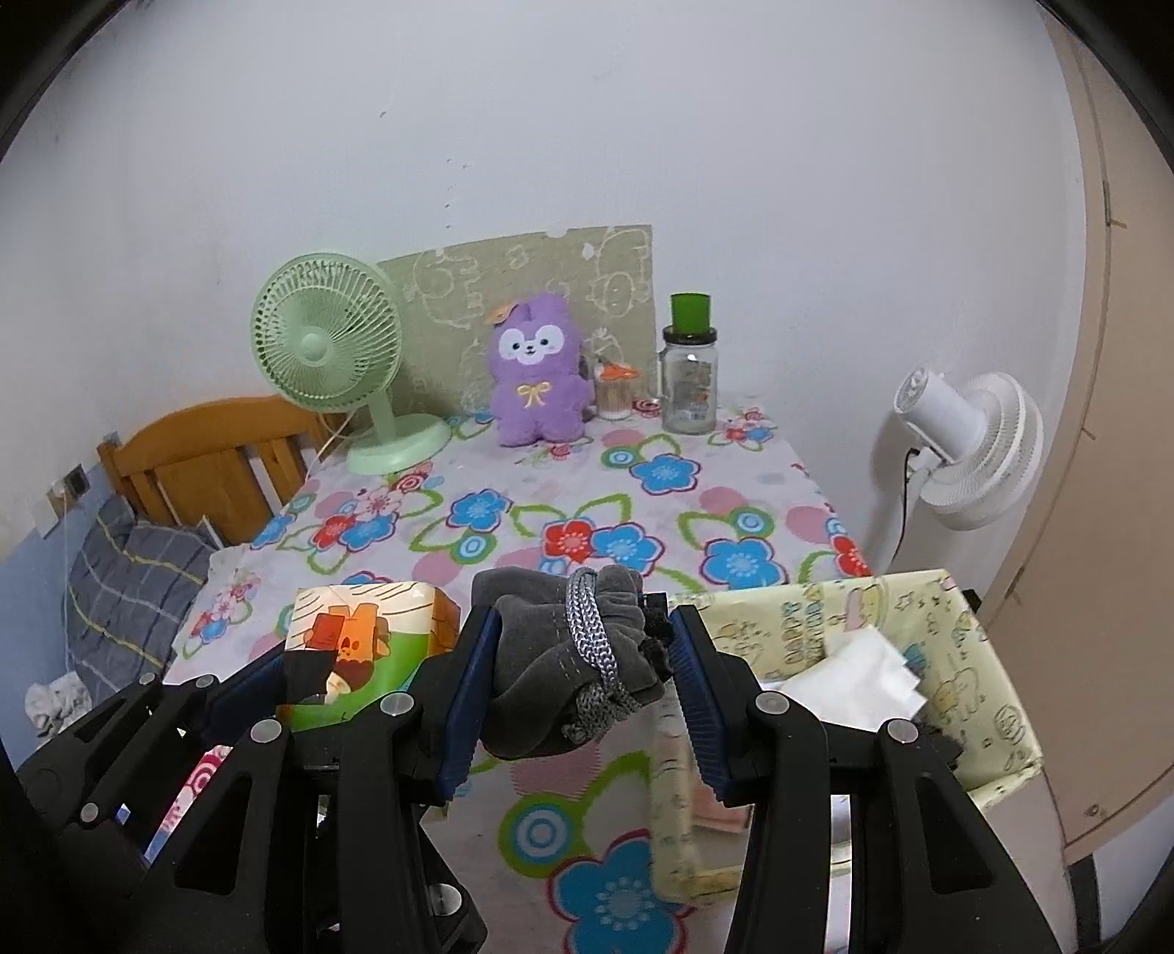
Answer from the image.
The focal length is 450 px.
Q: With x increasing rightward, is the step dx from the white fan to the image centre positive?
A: no
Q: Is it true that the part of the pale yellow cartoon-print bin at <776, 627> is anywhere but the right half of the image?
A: no
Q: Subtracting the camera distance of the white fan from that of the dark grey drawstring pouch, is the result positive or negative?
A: negative
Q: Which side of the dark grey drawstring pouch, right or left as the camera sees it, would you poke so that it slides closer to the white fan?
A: left
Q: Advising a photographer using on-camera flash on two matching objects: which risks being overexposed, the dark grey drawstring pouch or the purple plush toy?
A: the dark grey drawstring pouch
